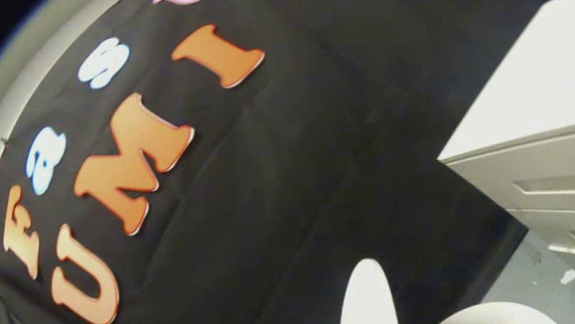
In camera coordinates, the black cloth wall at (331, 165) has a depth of 1016 millimetres.
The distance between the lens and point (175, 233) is 995 millimetres.
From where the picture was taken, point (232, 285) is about 979 millimetres away.
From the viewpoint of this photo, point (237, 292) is 978 millimetres away.
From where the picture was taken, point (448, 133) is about 1014 millimetres away.
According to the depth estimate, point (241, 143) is 1030 millimetres from the camera.
